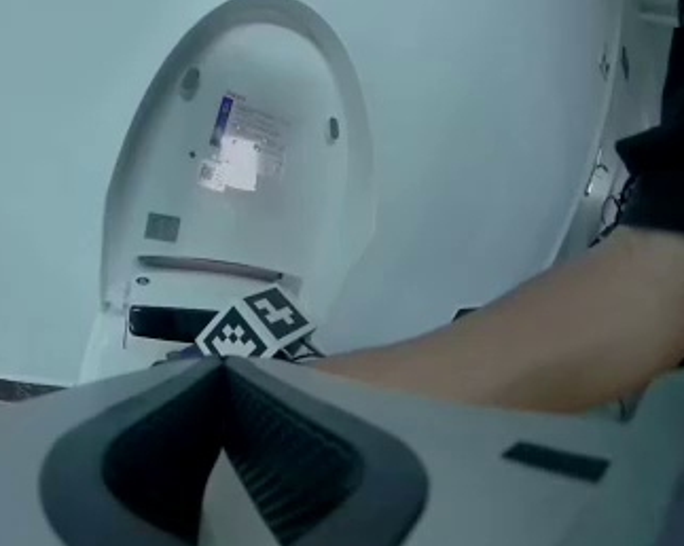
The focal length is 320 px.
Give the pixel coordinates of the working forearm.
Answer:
[534, 343]

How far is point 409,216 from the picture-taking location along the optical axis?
0.90 m

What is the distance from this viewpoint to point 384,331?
3.725 ft

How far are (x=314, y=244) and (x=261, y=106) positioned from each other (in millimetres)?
260

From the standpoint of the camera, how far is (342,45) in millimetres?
456

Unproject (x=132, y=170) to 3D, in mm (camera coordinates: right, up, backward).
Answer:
(-277, 134, -350)

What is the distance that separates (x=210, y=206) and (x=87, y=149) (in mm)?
232

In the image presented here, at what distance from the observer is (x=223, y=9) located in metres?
0.33

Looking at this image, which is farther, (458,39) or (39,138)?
(458,39)

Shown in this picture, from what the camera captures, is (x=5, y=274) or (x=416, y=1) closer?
(x=5, y=274)

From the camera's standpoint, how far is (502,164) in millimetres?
1089

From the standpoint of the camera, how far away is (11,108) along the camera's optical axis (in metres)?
0.26

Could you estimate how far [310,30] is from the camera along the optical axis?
43.6cm

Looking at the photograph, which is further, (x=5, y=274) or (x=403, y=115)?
(x=403, y=115)

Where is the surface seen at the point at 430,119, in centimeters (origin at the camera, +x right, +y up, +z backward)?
(24.0, 36.2, -77.1)

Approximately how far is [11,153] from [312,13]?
551mm

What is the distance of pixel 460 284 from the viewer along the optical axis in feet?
4.30

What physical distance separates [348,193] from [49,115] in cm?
52.3

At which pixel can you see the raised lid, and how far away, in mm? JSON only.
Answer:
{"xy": [248, 144], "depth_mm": 455}
